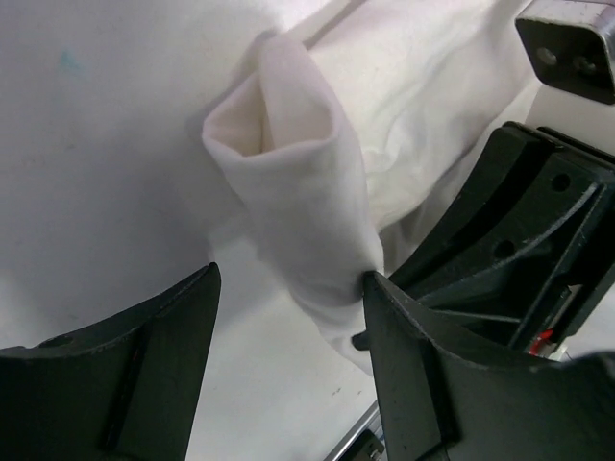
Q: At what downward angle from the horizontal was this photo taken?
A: about 40 degrees
